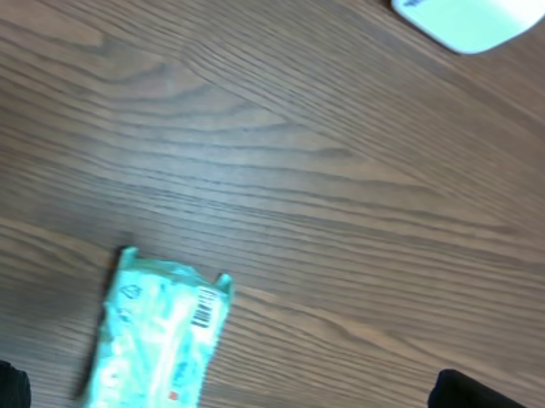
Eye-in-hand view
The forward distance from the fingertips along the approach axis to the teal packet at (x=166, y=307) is 5.8 in.
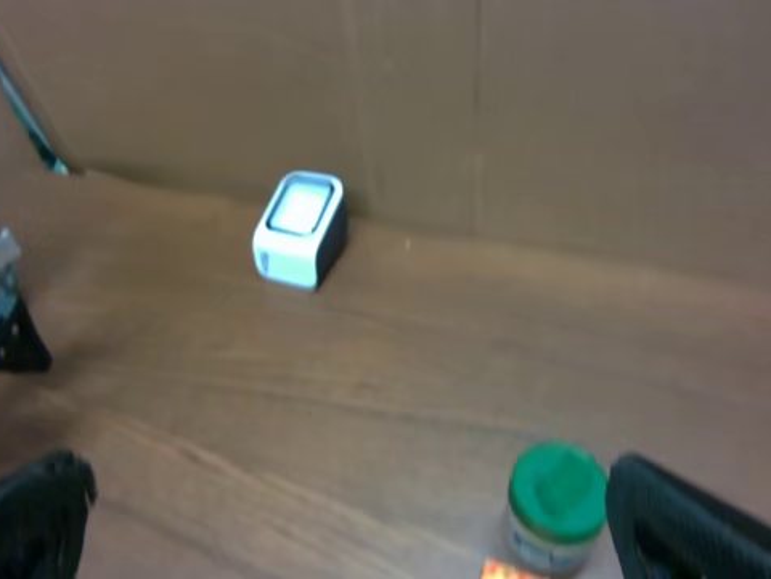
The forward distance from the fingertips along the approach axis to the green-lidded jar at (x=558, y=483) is 7.8 in.
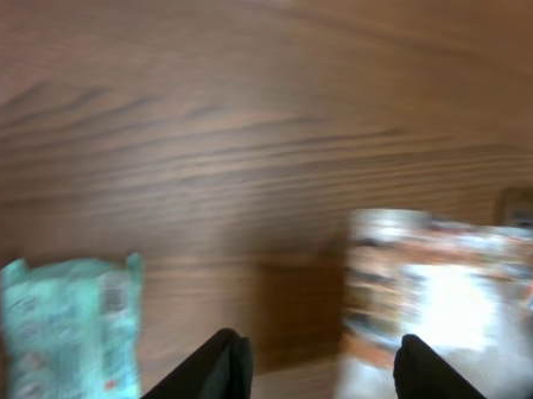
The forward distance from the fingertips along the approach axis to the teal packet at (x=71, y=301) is 4.7 in.
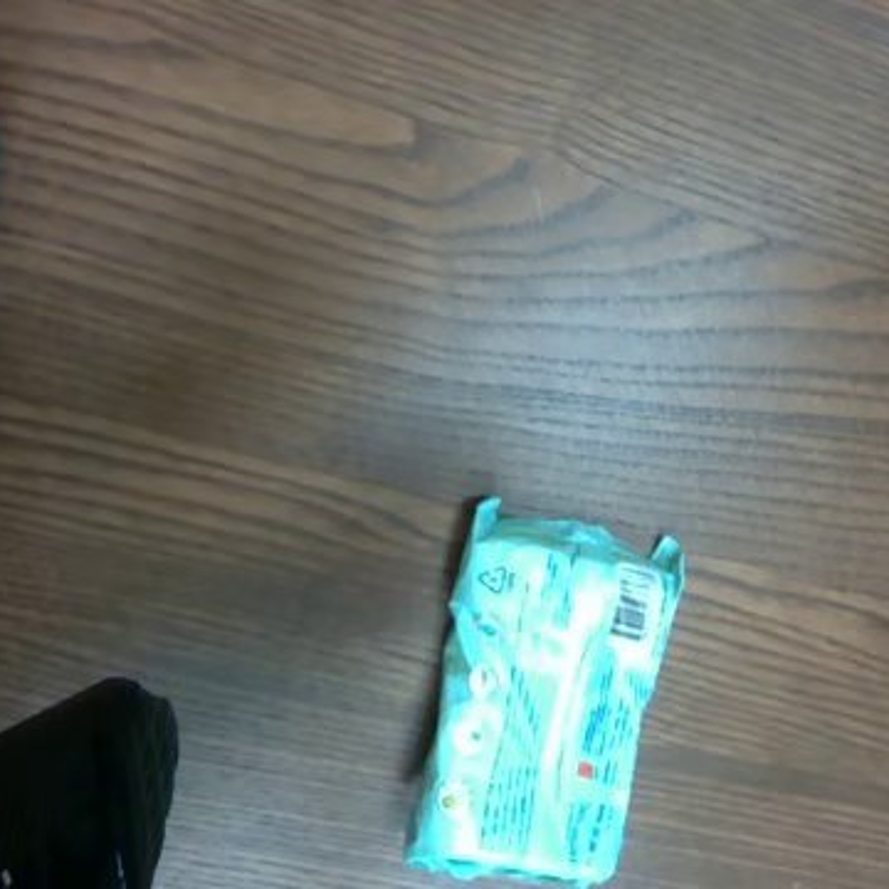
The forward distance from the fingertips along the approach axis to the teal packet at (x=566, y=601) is 5.8 in.
